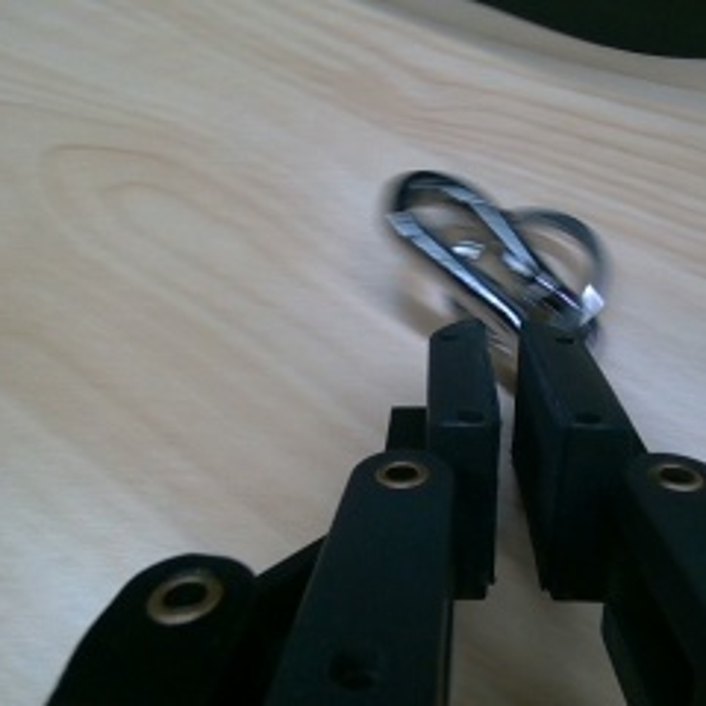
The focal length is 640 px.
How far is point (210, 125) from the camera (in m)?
0.148
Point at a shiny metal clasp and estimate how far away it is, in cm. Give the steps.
Pixel: (475, 239)
Edge pixels: (398, 237), (605, 304)
Size in the image = sqrt((605 - 398)^2 + (304 - 237)^2) = 218 px
True size ≈ 4.3 cm
Distance from the camera = focal length * true size / size in the image = 640 * 4.3 / 218 = 12.6 cm
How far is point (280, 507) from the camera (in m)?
0.108
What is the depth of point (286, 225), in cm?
13.4
